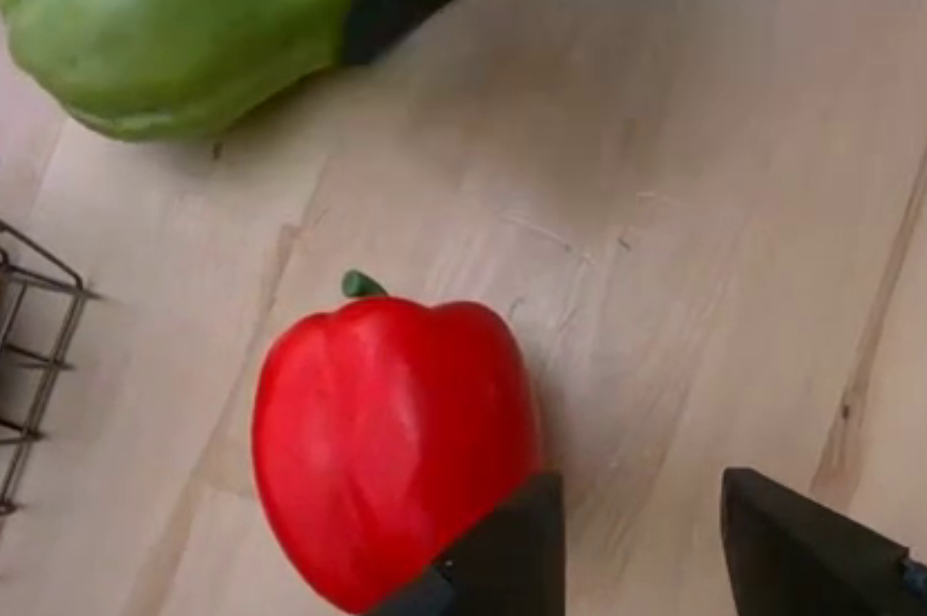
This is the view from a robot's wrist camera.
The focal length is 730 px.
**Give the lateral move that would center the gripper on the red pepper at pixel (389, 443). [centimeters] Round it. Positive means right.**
-5

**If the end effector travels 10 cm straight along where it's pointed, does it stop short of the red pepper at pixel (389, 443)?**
no

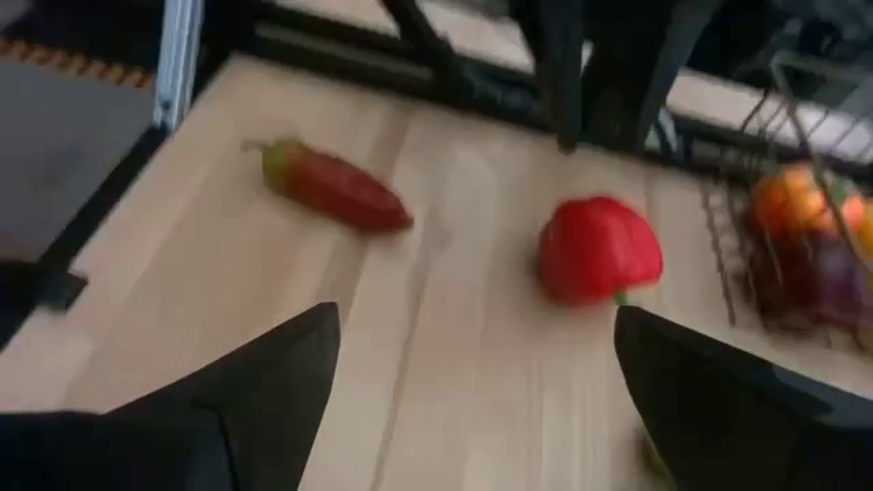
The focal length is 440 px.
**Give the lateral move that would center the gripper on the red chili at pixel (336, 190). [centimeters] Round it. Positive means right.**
-9

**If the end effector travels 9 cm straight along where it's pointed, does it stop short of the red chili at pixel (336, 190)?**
yes

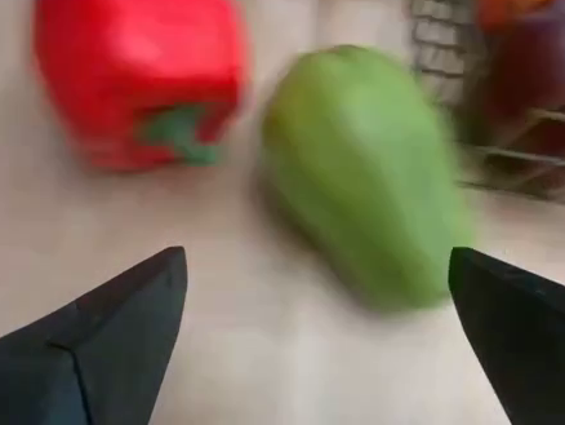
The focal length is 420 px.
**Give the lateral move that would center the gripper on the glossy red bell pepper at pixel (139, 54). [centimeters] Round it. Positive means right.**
-5

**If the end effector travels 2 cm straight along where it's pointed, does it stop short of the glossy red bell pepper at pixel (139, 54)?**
yes

